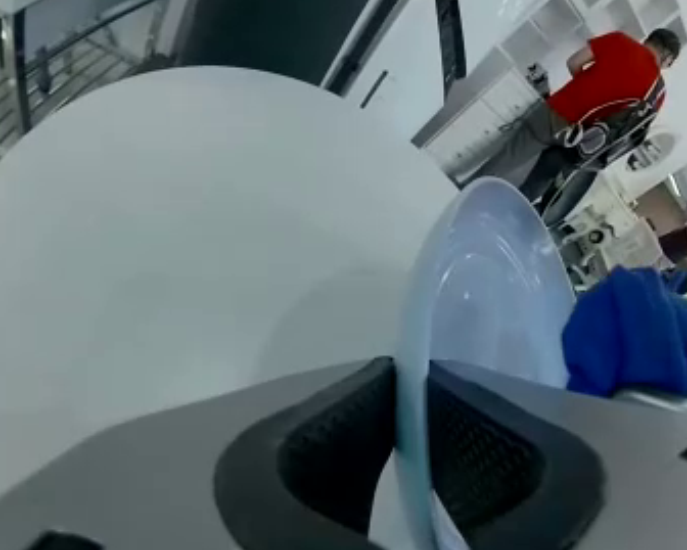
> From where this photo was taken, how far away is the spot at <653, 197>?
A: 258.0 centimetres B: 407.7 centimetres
B: 407.7 centimetres
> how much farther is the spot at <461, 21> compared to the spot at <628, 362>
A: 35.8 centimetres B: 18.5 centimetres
A: 35.8 centimetres
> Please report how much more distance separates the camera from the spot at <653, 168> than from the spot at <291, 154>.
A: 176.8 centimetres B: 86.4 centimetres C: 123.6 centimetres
A: 176.8 centimetres
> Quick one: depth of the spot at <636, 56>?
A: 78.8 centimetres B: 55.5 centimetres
A: 78.8 centimetres
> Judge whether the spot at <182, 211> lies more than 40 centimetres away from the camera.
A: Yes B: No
B: No
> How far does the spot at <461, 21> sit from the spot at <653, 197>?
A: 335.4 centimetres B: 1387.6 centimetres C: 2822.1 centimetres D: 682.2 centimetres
D: 682.2 centimetres
